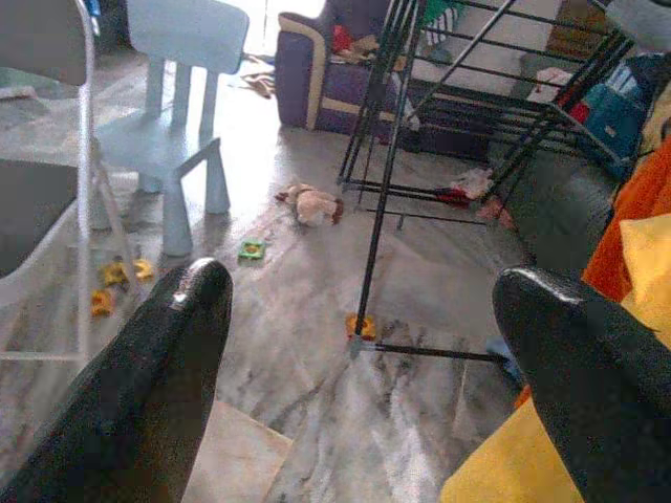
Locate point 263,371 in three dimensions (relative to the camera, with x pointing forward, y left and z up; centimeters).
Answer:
(95.4, 16.9, -26.7)

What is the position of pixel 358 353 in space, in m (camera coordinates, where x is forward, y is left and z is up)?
(1.029, -0.045, -0.245)

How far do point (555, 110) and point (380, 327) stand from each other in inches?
31.98

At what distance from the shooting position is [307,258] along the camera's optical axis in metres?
1.283

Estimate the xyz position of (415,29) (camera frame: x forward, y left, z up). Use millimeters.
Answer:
(849, -153, 447)

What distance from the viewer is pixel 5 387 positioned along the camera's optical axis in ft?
2.710

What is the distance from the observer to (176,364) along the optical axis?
0.221 feet

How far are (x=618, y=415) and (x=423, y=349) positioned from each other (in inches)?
40.47

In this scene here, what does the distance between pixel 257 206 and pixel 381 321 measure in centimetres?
59.8

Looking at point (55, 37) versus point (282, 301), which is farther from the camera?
point (282, 301)

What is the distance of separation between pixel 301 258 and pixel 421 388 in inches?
20.20

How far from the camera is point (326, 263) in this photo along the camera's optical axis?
1.277 meters

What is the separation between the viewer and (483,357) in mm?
1058

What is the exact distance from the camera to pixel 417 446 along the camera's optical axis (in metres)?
0.885

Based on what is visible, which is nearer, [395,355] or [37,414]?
[37,414]

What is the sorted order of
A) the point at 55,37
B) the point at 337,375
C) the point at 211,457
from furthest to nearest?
the point at 337,375, the point at 211,457, the point at 55,37

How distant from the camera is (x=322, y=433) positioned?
0.869 meters

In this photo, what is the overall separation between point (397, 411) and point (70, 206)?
751 mm

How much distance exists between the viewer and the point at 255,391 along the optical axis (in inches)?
36.00

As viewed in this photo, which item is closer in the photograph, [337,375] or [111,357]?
[111,357]

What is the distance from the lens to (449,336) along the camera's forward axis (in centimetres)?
114.1

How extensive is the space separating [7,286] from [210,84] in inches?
31.41

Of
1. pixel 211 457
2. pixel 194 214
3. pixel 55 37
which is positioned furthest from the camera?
pixel 194 214
